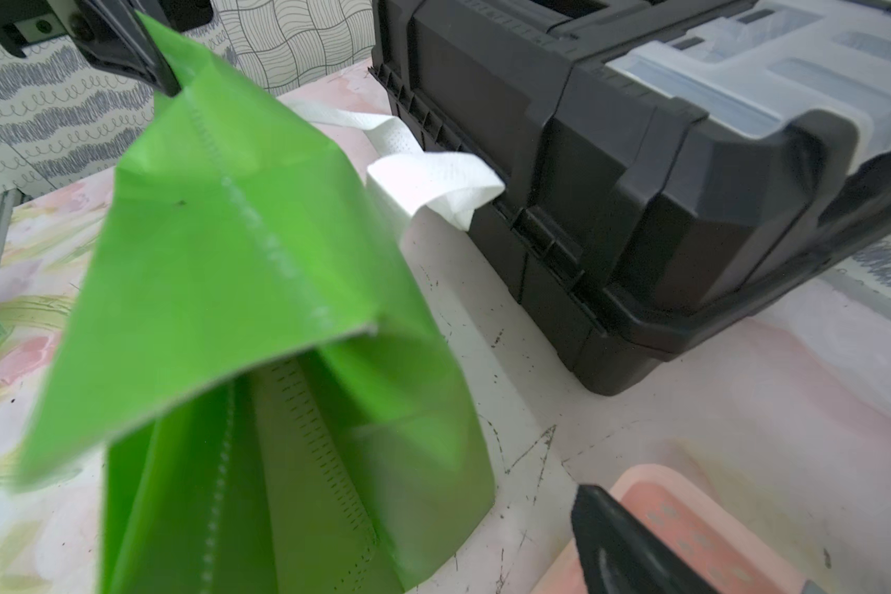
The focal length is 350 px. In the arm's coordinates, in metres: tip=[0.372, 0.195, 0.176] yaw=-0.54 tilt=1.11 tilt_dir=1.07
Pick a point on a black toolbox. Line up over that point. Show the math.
Black toolbox: pixel (657, 223)
Going straight down, the gripper lands at: (435, 555)
Gap right in the picture ≈ 0.101 m
Gap up in the picture ≈ 0.101 m
Picture right, in the arm's axes = (cos(yaw), sin(yaw)) = (cos(-0.54), sin(-0.54)) = (0.858, -0.514)
Picture up, in the arm's axes = (-sin(yaw), cos(yaw)) = (0.514, 0.858)
Move = gap right * picture right + gap up * picture up = 0.101 * (0.858, -0.514) + 0.101 * (0.514, 0.858) = (0.139, 0.035) m
Target = tip + move = (0.372, 0.195) + (0.139, 0.035) = (0.511, 0.230) m
Length of the move = sqrt(0.139^2 + 0.035^2) = 0.143 m
Lined up already (within 0.02 m)? 0.143 >= 0.02, so no
